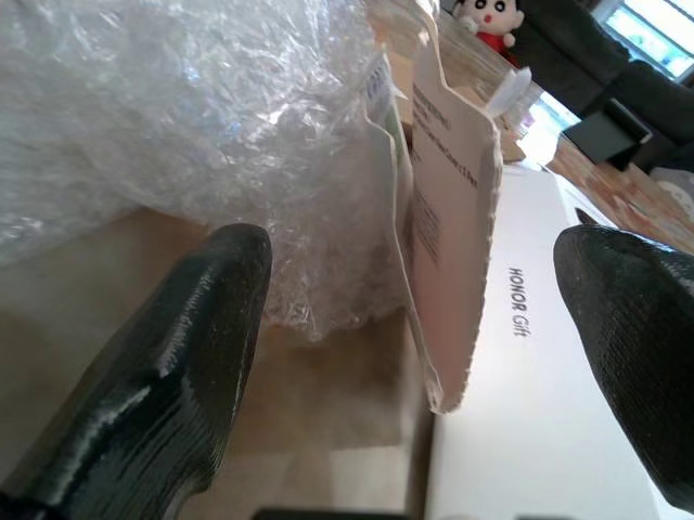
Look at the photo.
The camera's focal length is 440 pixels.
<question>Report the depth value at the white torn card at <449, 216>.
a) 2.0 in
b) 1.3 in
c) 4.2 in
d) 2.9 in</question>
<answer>c</answer>
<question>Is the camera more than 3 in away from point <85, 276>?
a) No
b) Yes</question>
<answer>b</answer>
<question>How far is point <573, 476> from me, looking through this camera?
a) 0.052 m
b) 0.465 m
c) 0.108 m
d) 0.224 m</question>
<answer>c</answer>
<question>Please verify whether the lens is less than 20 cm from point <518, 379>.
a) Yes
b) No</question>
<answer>a</answer>
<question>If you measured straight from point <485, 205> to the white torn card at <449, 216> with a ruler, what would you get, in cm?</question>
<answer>1.8 cm.</answer>
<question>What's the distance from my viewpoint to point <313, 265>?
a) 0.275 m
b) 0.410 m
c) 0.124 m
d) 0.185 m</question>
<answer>c</answer>
